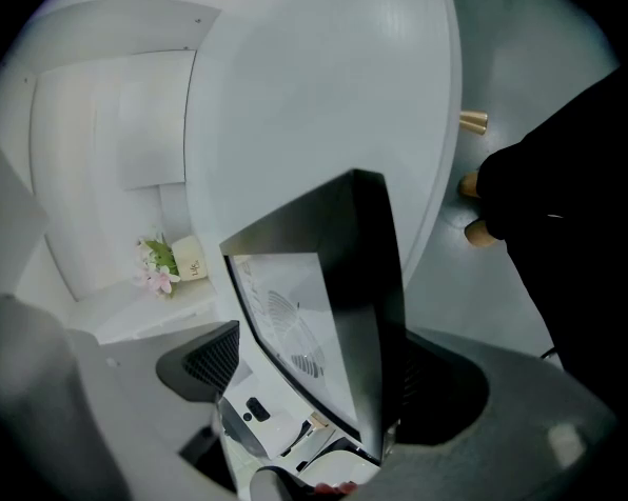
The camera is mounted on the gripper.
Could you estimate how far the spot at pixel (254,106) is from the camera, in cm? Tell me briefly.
The z-distance from the camera to the spot at pixel (254,106) is 9.7 cm.
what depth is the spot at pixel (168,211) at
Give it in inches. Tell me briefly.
The depth of the spot at pixel (168,211) is 14.8 in.
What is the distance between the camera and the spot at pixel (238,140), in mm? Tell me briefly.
Seen from the camera, the spot at pixel (238,140) lies at a depth of 124 mm.
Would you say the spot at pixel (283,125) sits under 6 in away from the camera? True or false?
True.
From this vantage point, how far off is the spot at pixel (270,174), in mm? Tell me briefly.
The spot at pixel (270,174) sits 105 mm from the camera.
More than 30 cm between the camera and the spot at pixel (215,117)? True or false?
False.
